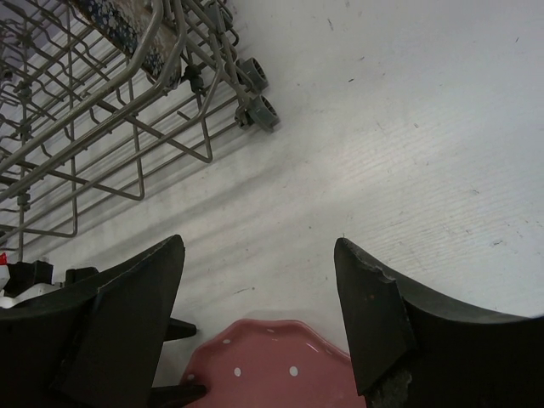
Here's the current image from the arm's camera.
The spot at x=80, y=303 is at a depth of 0.074 meters.
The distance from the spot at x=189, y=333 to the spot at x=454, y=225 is 0.234 meters.
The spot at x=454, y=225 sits 0.229 meters from the camera.
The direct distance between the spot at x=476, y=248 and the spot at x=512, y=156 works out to 0.067 meters.
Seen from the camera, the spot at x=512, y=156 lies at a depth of 0.222 meters.
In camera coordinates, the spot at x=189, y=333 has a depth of 0.296 meters.
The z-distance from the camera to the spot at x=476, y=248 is 0.219 meters.
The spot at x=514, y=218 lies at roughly 0.213 meters from the camera.
